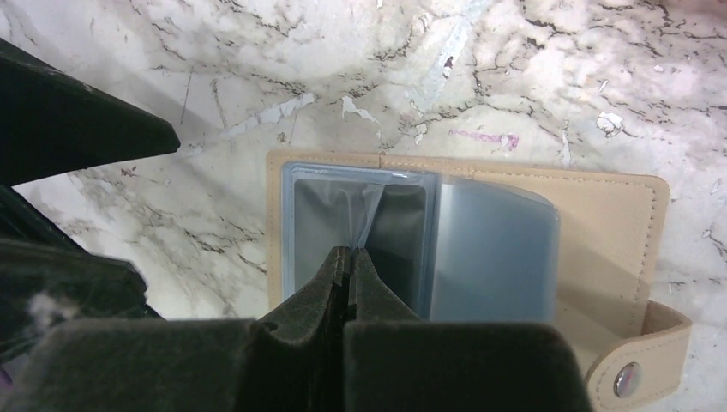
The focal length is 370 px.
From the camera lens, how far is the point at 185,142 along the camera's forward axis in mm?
206

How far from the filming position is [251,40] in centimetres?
17.8

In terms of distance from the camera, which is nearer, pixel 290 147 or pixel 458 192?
pixel 458 192

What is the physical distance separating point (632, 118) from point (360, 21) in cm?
11.0

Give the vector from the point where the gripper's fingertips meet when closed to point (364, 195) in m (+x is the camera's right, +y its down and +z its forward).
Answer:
(0.005, -0.024, 0.004)

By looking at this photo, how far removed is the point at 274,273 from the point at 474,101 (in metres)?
0.129

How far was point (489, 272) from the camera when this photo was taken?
13.7 cm

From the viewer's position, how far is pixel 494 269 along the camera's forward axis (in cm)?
13.6

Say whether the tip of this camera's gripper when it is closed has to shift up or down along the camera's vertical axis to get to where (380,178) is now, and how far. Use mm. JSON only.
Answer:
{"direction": "up", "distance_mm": 31}

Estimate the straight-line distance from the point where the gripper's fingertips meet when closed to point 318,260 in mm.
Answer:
22

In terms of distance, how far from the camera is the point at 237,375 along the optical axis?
0.105 feet

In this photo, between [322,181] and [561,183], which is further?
[322,181]

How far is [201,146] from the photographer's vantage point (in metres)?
0.202

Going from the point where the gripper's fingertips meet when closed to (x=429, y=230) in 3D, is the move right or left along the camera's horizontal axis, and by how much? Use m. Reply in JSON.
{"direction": "right", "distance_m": 0.031}

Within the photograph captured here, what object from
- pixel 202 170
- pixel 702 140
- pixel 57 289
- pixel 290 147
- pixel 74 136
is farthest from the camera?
pixel 202 170

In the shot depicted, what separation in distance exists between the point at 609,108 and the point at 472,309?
8.6cm

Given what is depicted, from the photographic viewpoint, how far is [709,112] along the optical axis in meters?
0.118

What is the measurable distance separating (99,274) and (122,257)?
184 millimetres

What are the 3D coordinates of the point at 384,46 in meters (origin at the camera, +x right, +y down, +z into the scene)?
(0.008, -0.067, 0.154)

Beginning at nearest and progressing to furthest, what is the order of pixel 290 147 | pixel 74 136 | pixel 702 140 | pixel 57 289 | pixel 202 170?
pixel 57 289
pixel 702 140
pixel 74 136
pixel 290 147
pixel 202 170

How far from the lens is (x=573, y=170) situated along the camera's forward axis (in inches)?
5.28

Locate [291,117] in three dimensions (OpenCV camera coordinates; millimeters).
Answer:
(-36, -43, 177)

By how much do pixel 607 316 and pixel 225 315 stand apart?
190 mm

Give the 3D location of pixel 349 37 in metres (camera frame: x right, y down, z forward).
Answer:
(-0.007, -0.073, 0.160)

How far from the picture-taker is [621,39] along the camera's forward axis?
12.4 centimetres

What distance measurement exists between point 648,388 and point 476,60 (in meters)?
0.123

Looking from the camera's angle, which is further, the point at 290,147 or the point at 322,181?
the point at 290,147
